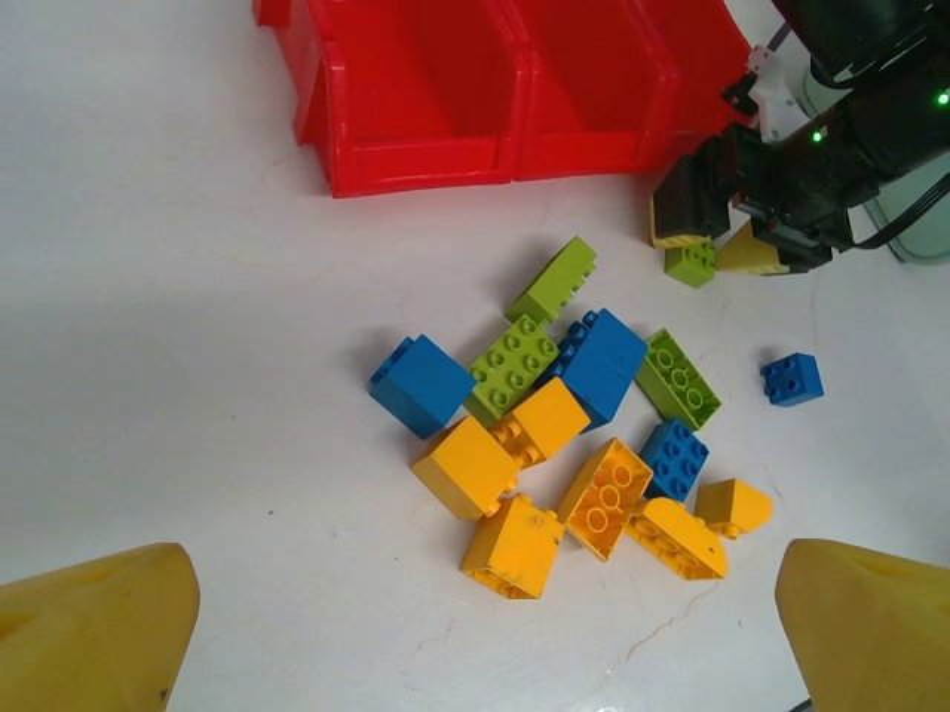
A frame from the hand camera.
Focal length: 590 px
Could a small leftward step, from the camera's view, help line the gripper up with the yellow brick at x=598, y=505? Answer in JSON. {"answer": "no"}
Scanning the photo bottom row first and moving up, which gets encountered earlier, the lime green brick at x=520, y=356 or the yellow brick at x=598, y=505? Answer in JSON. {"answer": "the yellow brick"}
